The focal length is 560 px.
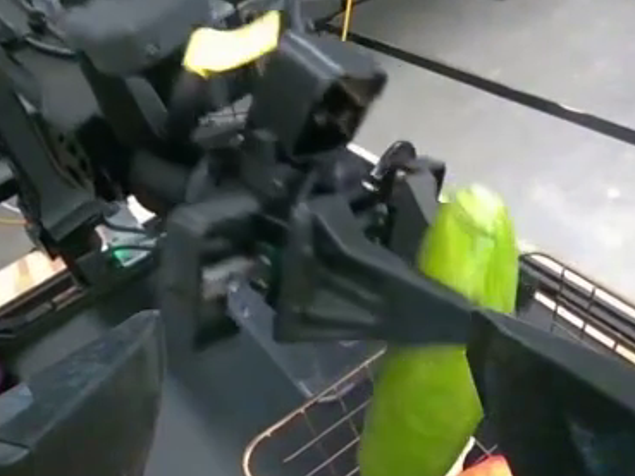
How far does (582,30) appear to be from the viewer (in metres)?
2.592

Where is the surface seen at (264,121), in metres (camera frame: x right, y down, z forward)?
(-0.024, -0.052, 0.248)

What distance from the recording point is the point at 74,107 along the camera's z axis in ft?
1.020

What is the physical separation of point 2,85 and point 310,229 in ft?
1.380

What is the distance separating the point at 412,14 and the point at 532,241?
1866 mm

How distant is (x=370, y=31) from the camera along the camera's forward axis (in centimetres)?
310.0

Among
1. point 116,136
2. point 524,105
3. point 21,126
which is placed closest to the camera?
point 116,136

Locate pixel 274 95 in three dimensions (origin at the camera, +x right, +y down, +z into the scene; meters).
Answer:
(-0.019, -0.062, 0.242)

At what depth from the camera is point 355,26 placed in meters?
3.205

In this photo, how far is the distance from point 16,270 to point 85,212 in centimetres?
26.3

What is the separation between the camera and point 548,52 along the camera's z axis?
251.9 cm

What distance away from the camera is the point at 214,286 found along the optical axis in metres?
0.197

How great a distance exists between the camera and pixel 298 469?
49.1cm

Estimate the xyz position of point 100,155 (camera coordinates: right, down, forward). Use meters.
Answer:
(-0.121, -0.046, 0.302)

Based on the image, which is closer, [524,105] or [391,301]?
[391,301]

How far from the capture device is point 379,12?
327.0 cm

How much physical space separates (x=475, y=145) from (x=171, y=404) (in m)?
1.835

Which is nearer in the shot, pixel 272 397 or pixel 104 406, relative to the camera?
pixel 104 406

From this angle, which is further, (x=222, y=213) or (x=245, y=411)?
(x=245, y=411)

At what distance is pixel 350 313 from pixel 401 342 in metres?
0.022

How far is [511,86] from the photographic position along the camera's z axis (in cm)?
239.6

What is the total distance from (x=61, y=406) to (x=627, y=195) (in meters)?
2.017

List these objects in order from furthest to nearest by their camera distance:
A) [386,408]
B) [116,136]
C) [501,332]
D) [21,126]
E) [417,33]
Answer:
[417,33]
[21,126]
[116,136]
[386,408]
[501,332]
